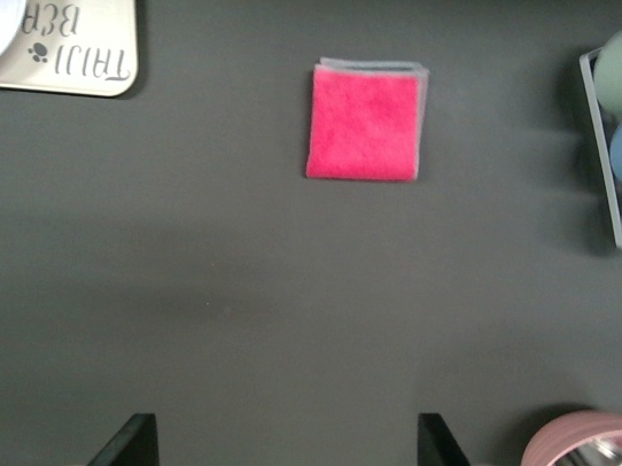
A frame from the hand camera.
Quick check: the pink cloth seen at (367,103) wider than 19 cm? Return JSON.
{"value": false}
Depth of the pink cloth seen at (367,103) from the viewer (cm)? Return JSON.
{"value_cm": 46.2}
